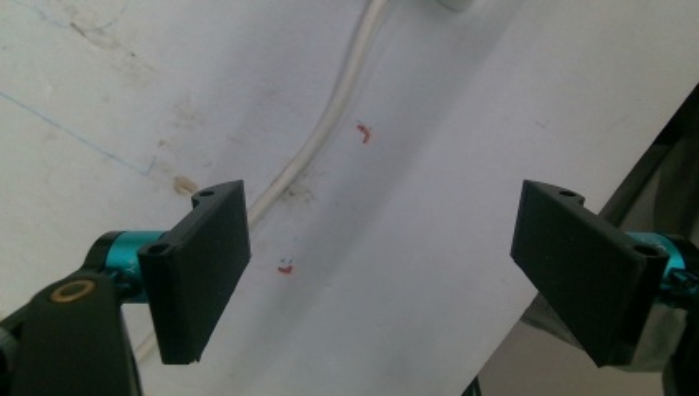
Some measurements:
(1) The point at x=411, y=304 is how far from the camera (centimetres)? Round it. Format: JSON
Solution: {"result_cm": 23}
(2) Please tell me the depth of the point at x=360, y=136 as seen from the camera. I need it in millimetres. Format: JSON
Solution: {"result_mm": 208}
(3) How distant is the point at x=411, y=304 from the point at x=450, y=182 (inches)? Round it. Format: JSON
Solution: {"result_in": 3}
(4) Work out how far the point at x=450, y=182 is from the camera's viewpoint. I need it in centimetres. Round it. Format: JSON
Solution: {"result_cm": 21}
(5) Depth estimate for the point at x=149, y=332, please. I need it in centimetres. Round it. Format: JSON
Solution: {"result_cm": 23}
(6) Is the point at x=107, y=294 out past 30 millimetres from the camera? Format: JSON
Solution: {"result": true}
